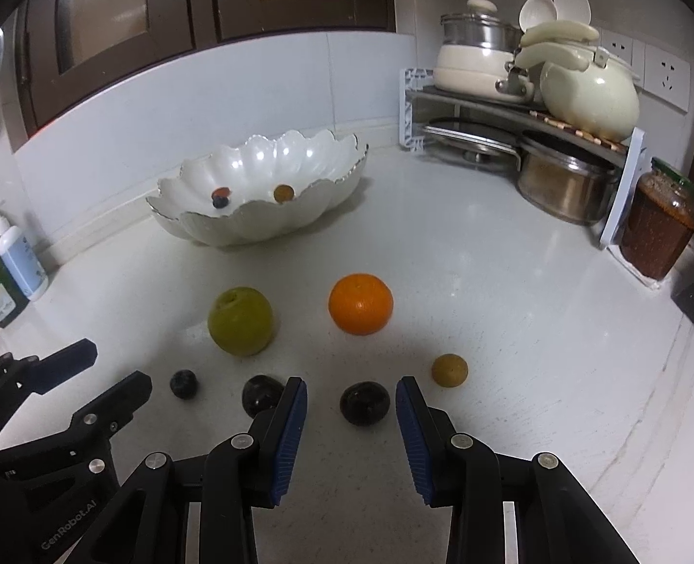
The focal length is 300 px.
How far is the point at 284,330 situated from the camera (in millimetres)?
224

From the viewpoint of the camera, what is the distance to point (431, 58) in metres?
0.476

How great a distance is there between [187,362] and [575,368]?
30.2cm

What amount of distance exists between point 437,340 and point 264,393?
125mm

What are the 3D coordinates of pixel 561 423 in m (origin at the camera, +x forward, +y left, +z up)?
(0.143, -0.142, -0.091)

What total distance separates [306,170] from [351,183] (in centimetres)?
15.6

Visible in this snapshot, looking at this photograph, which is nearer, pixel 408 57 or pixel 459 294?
pixel 459 294

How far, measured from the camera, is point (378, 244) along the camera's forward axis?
0.300 meters

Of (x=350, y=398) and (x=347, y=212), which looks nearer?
(x=350, y=398)

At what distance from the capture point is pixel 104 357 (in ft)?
0.686

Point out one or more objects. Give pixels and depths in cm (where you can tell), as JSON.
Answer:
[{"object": "blueberry", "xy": [184, 384], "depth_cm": 17.5}, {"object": "cream kettle", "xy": [584, 96]}, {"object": "green apple", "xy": [241, 321], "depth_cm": 18.3}, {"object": "white scalloped bowl", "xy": [250, 223], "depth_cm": 26.0}, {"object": "small yellow fruit", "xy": [449, 370], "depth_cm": 16.8}]

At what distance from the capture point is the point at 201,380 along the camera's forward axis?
0.631 feet

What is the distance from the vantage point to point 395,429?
0.160 m

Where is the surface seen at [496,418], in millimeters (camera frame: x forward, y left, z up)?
(156, -94, -84)

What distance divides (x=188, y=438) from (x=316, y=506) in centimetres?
9.6

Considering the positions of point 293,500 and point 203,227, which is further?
point 203,227

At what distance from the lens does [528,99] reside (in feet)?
1.103

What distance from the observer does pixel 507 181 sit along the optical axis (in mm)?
428
